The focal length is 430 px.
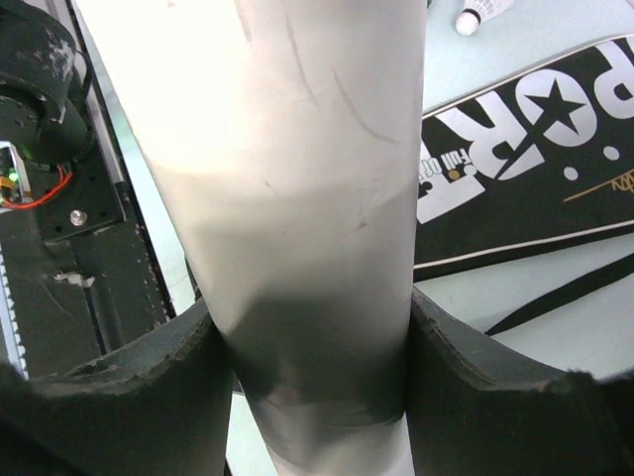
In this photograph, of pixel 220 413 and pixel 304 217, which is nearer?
pixel 304 217

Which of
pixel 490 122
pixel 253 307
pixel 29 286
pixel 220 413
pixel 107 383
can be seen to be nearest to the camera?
pixel 107 383

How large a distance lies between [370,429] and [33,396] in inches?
3.61

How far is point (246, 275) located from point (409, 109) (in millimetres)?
41

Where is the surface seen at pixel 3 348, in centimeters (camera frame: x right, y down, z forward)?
(-26.2, 9.2, 35.4)

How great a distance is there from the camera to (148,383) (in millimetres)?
68

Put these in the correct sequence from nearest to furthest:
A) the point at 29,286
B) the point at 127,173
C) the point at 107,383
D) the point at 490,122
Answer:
the point at 107,383 → the point at 29,286 → the point at 127,173 → the point at 490,122

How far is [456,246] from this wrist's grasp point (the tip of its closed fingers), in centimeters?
30.1

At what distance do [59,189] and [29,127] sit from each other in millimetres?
80

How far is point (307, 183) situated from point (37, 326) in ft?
1.27

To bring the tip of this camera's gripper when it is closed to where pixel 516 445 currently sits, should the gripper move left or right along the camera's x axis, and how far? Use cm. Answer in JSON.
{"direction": "right", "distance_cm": 2.6}

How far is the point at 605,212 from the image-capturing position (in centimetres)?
44.7

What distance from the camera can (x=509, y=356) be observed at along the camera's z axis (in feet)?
0.27

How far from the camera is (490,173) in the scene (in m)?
0.45

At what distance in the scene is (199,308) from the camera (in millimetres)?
113

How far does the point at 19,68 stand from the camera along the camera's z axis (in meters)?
0.30

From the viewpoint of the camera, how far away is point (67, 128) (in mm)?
371

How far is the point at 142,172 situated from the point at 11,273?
5.75 inches

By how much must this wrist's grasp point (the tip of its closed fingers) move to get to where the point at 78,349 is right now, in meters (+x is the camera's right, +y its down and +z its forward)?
(-0.201, 0.076, 0.208)

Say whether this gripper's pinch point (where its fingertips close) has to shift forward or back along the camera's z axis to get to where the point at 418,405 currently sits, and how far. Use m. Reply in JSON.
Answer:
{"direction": "back", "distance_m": 0.039}

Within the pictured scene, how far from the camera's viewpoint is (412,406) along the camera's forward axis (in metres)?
0.12

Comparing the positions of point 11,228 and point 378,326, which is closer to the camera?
point 378,326

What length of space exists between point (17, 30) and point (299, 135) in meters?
0.34

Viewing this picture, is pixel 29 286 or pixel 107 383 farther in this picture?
pixel 29 286

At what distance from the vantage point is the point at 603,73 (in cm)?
51.4

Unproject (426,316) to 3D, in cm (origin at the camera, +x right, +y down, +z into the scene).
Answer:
(2.7, 2.0, 10.6)

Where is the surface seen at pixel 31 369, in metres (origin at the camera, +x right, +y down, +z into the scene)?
(-0.235, 0.108, 0.349)
